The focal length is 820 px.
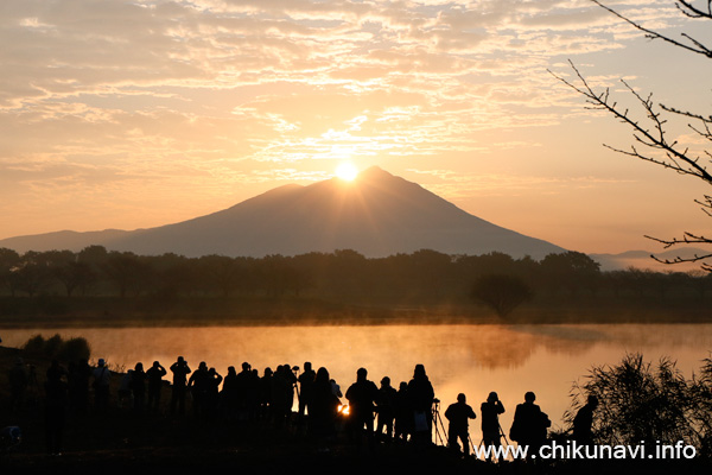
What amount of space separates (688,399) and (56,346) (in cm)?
3379

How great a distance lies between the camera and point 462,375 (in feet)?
164

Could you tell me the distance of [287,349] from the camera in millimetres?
63500

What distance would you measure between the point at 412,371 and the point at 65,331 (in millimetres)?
39360

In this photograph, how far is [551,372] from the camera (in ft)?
166

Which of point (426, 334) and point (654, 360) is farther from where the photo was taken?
point (426, 334)

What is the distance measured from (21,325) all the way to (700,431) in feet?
238

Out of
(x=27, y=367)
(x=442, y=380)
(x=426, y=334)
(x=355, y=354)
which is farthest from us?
(x=426, y=334)

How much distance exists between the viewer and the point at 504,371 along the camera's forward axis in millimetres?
52031

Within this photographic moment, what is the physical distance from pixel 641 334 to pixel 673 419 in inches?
2374

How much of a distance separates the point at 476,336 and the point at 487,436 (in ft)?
194

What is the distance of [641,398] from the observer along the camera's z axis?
72.1ft

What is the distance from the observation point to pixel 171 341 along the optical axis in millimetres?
68250

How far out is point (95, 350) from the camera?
57.7 m

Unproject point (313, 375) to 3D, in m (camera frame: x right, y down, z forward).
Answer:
(-1.06, 3.48, 20.70)

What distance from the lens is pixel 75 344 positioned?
41.6m

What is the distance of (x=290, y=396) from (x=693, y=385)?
1034 centimetres

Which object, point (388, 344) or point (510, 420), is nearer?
point (510, 420)

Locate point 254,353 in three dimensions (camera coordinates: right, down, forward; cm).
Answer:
(-744, 848, 6034)

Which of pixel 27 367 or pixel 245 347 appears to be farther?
pixel 245 347

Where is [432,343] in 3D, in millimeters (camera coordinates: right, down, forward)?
(6467, 8974, 69562)

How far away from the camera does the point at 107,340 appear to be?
68.1 m

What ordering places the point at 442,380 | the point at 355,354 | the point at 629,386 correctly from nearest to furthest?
the point at 629,386
the point at 442,380
the point at 355,354
